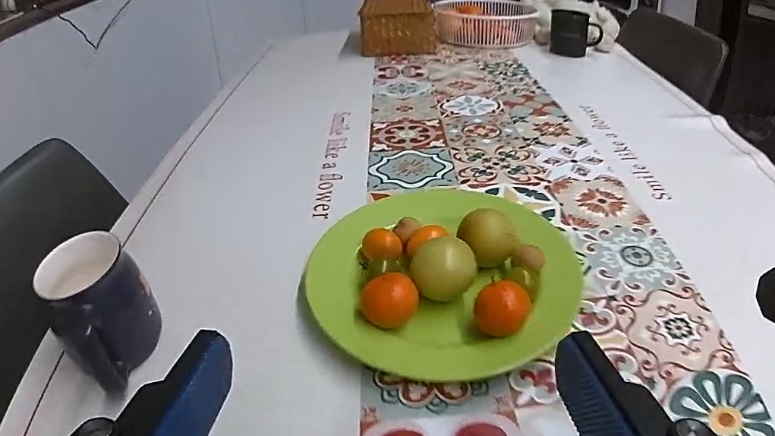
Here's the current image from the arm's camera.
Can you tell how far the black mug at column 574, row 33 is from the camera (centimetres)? 88.8cm
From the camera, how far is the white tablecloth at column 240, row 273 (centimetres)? 40.2cm
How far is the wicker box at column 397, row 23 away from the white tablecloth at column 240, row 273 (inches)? 27.0in
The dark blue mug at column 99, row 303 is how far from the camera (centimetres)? 27.0cm
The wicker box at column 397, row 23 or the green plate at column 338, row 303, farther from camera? the wicker box
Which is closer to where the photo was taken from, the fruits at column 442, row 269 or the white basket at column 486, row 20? the fruits
